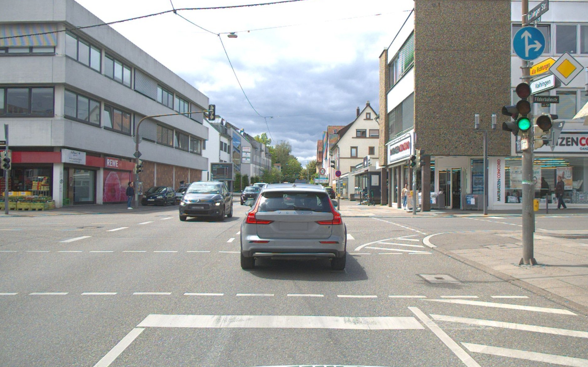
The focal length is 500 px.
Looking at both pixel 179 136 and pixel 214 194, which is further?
pixel 179 136

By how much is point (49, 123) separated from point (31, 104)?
7310 mm

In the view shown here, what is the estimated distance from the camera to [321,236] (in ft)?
25.9

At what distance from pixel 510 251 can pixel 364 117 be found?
218 feet

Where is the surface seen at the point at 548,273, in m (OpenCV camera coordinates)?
(4.14, 1.40, 8.08)

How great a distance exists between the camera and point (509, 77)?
86.2 ft

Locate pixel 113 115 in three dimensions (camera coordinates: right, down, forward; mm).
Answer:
(-13660, -4884, 38122)

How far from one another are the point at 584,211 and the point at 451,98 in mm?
8313

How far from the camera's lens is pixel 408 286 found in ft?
24.6

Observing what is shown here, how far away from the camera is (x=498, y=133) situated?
26208 mm

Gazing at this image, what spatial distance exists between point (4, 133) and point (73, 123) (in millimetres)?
3887

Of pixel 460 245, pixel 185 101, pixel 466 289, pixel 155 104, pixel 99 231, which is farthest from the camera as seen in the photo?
pixel 185 101

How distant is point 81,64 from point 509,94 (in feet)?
86.7

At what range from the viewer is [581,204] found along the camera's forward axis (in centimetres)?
2671

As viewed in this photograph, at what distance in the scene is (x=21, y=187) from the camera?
1316 inches

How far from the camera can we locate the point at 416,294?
6870 mm

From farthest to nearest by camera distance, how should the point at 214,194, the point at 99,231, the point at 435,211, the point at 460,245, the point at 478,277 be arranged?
the point at 435,211, the point at 214,194, the point at 99,231, the point at 460,245, the point at 478,277

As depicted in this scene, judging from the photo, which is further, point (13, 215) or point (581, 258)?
point (13, 215)

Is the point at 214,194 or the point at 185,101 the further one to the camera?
the point at 185,101

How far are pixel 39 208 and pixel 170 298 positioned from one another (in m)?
26.5

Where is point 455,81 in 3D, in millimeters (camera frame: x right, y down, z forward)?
(8542, -5134, 26327)

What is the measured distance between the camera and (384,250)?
1148 centimetres

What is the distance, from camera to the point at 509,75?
26.3 metres
